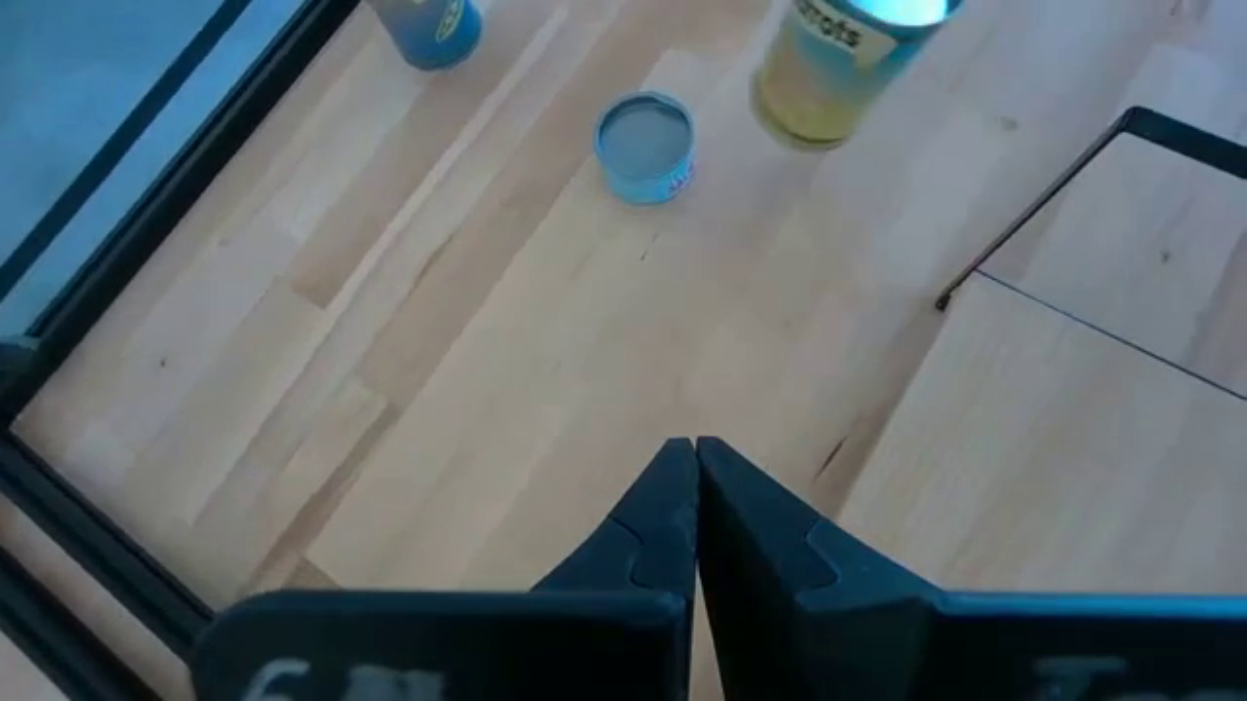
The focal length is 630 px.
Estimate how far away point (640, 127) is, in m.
0.412
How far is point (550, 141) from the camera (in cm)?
44.7
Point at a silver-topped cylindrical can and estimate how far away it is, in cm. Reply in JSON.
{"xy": [846, 45], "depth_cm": 27.6}
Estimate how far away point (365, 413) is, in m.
0.412
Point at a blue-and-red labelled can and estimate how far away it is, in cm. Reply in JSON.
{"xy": [643, 137], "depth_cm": 41.0}
